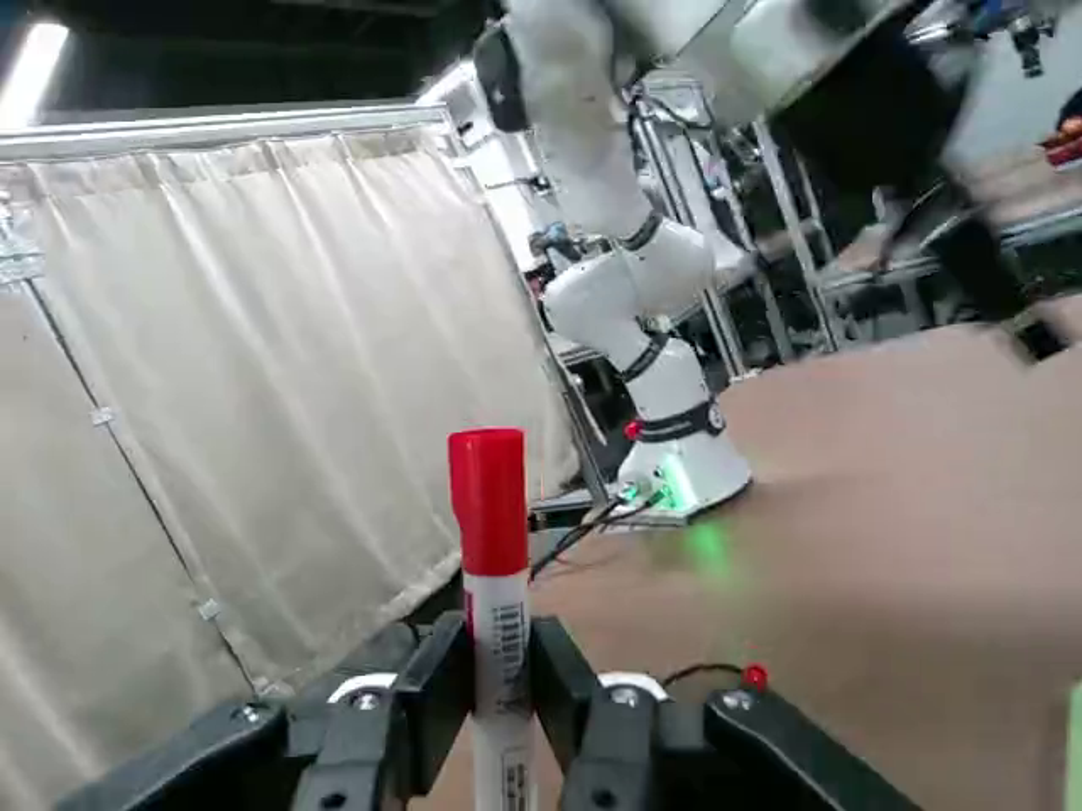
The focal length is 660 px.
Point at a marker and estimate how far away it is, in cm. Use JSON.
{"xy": [486, 457], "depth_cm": 13.5}
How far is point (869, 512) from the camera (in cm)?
77.7
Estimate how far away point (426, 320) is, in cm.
171.9
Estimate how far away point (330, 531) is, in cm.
140.9
